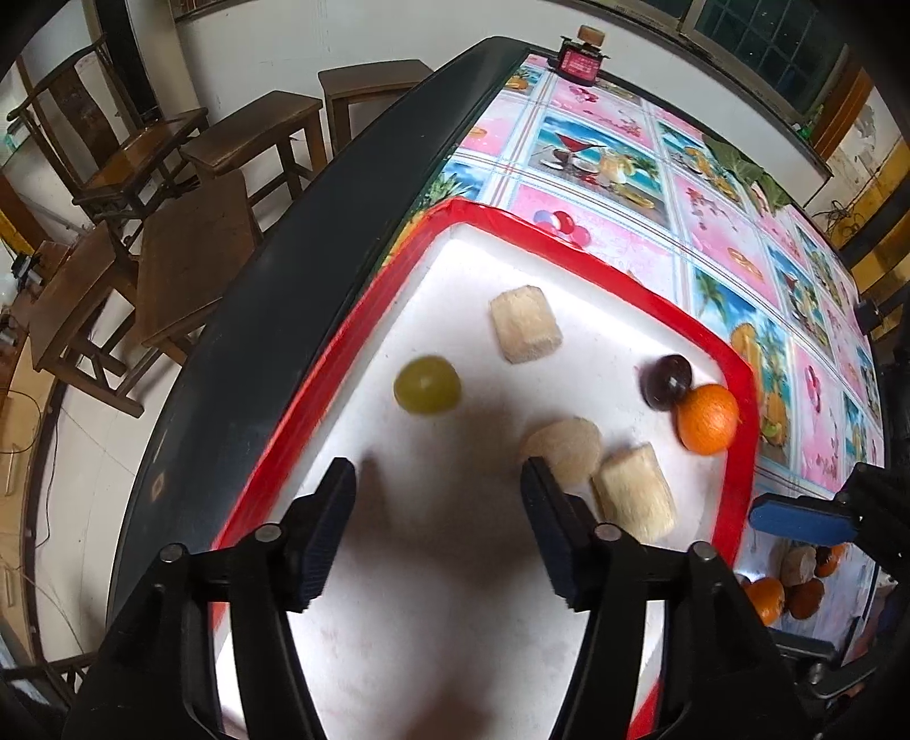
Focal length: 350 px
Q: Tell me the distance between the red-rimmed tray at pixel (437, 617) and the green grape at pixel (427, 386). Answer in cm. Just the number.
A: 9.5
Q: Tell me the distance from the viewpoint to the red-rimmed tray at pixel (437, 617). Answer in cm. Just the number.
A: 11.6
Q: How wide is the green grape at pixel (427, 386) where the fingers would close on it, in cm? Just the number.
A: 2.7
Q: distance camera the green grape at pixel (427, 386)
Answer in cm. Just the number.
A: 13.7
